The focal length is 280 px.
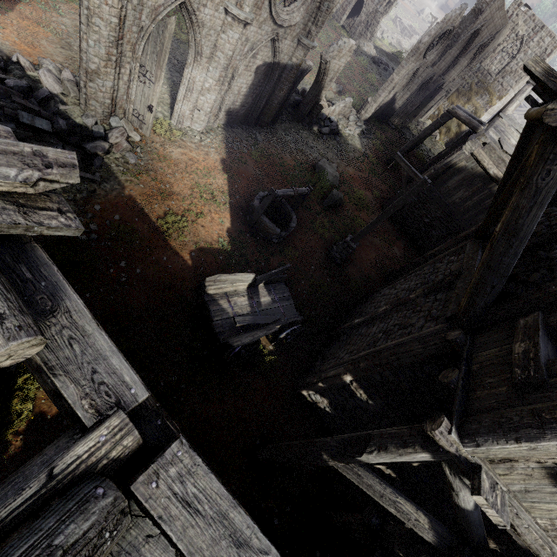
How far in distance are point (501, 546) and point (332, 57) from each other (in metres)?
18.9

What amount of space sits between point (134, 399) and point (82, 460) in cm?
41

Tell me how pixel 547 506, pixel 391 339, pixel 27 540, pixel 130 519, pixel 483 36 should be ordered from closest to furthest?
pixel 27 540
pixel 130 519
pixel 547 506
pixel 391 339
pixel 483 36

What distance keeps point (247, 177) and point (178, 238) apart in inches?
193

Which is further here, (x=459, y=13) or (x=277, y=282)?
(x=459, y=13)

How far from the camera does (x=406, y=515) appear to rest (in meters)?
4.62

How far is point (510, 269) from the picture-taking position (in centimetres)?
442

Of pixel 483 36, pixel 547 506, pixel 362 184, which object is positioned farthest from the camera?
pixel 483 36

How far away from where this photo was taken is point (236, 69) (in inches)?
431

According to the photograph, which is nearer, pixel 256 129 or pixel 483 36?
pixel 256 129

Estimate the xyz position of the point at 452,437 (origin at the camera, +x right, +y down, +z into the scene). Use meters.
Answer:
(2.15, 1.96, 3.45)

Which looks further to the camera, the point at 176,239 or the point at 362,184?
the point at 362,184

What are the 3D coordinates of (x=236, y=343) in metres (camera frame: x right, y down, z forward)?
(-1.05, 1.62, 6.96)

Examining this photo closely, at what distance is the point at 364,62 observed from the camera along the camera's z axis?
31.4 m

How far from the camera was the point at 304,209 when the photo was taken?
13234mm

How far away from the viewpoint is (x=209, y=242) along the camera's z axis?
31.9 ft

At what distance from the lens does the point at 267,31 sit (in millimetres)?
10508

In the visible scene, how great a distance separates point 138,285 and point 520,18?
129ft

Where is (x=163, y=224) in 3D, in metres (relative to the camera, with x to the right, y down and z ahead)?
(-3.72, -1.73, 8.99)

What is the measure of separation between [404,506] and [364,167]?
699 inches

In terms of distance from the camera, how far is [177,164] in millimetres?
10578

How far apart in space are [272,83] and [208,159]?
4.90m

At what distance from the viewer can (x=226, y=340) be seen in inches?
277
